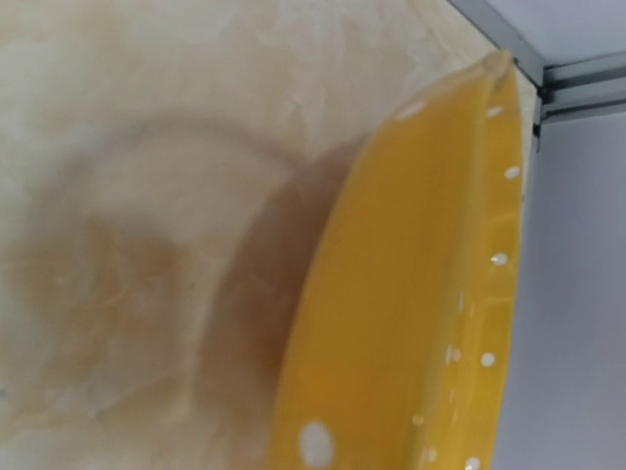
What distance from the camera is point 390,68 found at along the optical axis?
202 mm

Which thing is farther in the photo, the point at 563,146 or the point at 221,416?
the point at 563,146

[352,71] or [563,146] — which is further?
[563,146]

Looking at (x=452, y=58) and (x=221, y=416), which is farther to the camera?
(x=452, y=58)

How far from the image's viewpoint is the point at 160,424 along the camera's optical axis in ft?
0.454

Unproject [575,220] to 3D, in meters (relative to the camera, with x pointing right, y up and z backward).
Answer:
(0.183, 0.010, -0.318)

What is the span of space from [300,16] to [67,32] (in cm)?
8.4

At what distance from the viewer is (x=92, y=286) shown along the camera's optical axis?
0.128 m

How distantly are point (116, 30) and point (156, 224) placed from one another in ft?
0.188

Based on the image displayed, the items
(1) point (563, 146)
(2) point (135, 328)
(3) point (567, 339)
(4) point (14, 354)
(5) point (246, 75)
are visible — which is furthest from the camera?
(1) point (563, 146)

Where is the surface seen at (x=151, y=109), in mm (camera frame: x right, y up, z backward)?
(-45, 36, -139)

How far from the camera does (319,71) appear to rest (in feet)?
0.585

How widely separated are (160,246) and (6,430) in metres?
0.065

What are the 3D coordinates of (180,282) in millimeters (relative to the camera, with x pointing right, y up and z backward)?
(-37, -14, -144)

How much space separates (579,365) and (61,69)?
0.317m

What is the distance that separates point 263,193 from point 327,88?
1.94 inches

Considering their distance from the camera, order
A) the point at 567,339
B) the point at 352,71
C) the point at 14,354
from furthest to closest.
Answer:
1. the point at 567,339
2. the point at 352,71
3. the point at 14,354

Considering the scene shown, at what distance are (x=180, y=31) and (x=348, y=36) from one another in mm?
72

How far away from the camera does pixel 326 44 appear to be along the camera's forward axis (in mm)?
180

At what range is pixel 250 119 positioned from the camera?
0.160 m

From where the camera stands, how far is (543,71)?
33.8 centimetres

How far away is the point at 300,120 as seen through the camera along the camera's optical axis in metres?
0.173

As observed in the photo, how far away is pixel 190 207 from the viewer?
146 mm
